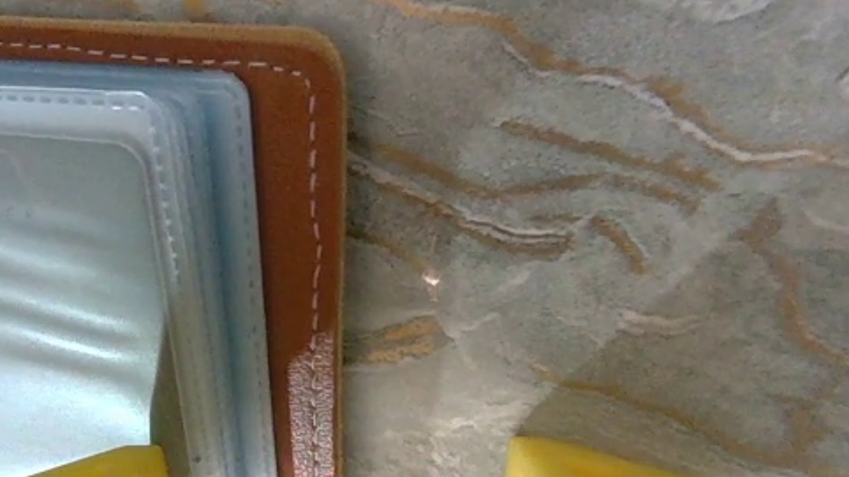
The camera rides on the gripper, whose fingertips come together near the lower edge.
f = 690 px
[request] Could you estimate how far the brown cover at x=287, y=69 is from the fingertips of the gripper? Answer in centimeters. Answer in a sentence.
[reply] The Euclidean distance from the gripper fingertips to the brown cover at x=287, y=69 is 5.5 cm.
